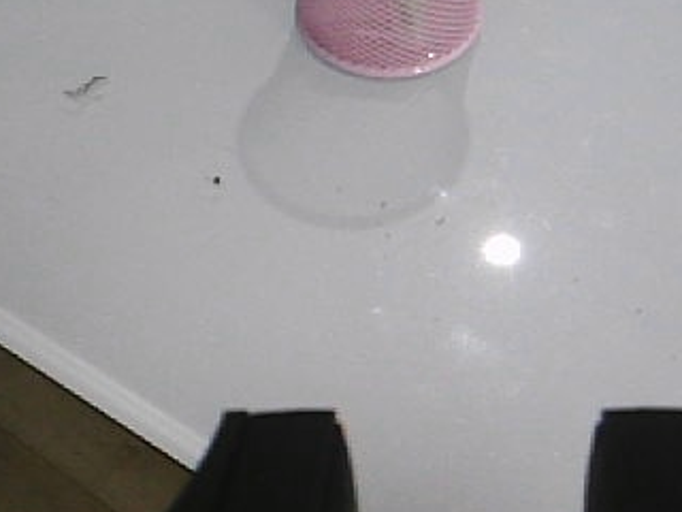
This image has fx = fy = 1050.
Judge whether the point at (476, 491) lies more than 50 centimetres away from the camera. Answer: No.
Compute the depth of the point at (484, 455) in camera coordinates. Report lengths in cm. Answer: 34.8 centimetres.
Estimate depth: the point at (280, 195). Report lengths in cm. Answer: 41.2 centimetres.
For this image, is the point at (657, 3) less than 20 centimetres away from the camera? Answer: No.
